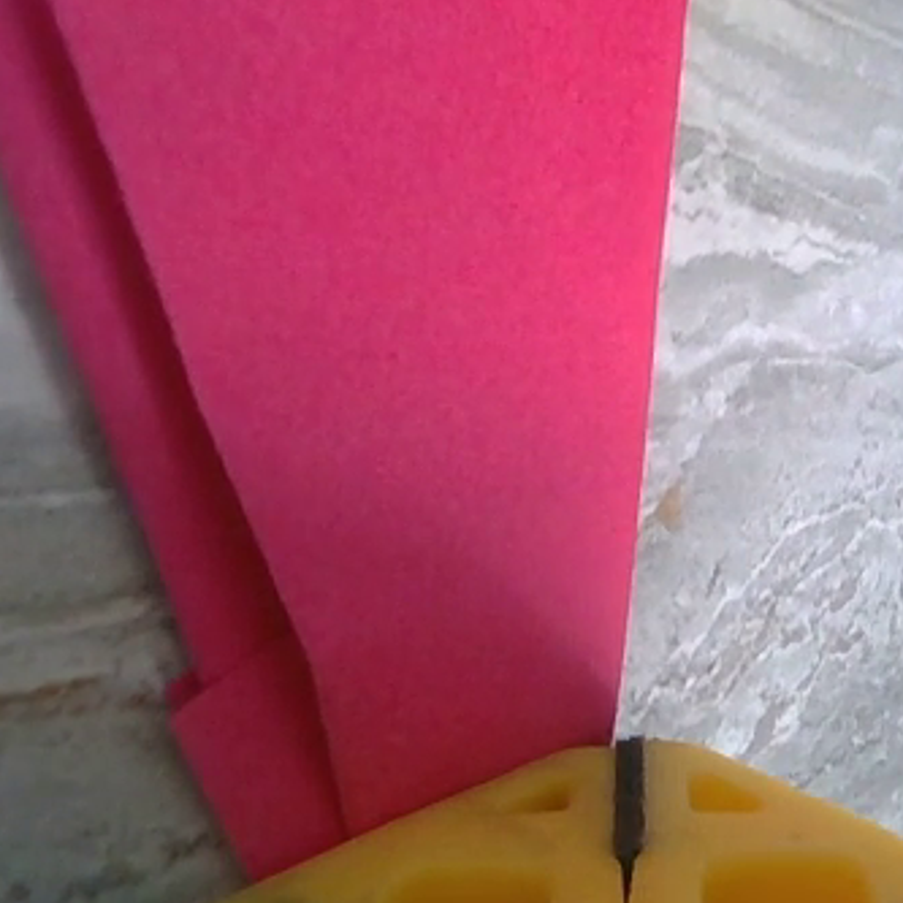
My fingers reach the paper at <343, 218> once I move 1.7 cm to the left, 5.5 cm up and 0.7 cm back.
